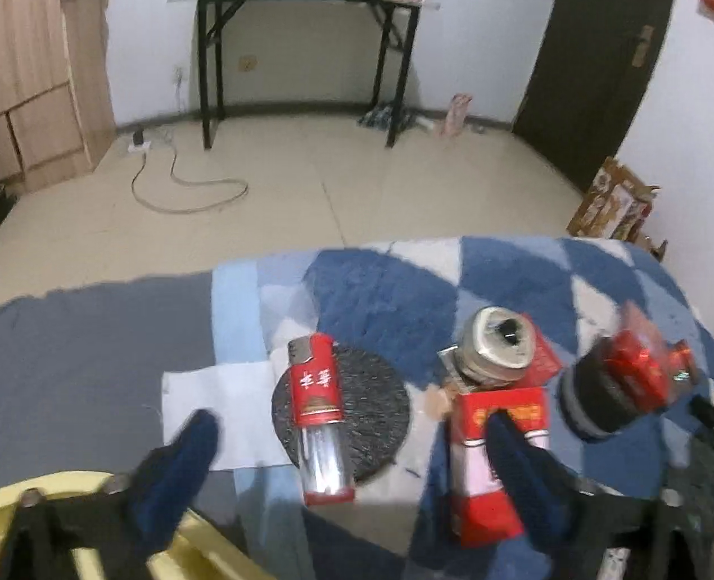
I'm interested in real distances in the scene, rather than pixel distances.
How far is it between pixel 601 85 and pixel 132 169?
2255mm

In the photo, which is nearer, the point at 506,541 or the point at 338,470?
the point at 338,470

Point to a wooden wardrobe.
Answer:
(16,71)

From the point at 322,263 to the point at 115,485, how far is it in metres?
0.23

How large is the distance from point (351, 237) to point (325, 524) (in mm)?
905

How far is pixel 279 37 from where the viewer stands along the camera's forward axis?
1328mm

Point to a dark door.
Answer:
[605, 49]

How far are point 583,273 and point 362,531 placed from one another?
33.0cm

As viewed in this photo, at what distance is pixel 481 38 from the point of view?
148.1cm

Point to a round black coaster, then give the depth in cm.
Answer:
[374,403], 16.1 cm

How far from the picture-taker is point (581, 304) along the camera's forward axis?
0.29 m

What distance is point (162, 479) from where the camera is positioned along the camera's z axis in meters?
0.06

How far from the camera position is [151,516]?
56mm

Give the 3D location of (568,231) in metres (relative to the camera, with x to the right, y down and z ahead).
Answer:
(0.893, -0.266, 1.266)

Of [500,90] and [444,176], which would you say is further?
[500,90]

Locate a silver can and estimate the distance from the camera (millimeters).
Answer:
(496, 347), 187 millimeters

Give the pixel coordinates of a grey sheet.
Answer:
(44, 363)

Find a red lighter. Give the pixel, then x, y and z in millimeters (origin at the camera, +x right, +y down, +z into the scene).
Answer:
(317,417), at (-17, 55, 143)

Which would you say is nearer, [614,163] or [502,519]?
[502,519]

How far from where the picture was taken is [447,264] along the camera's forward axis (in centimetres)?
29.3

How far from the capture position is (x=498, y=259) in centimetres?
30.8

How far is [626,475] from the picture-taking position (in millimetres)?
190

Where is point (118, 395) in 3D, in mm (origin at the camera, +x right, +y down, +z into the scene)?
(-158, 66, 182)
